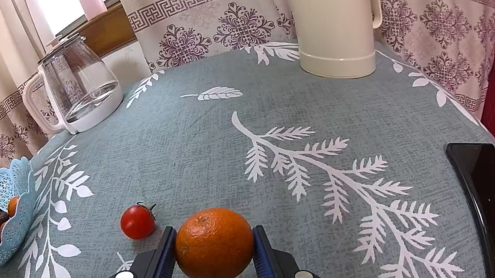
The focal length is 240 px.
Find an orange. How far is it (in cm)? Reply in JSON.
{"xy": [215, 243], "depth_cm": 10.0}
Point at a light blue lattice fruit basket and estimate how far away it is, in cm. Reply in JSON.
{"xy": [15, 181], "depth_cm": 30.2}
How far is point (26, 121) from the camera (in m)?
0.64
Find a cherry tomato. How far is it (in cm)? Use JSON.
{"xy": [138, 224], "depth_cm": 17.5}
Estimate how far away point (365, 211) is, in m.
0.14
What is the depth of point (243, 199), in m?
0.18
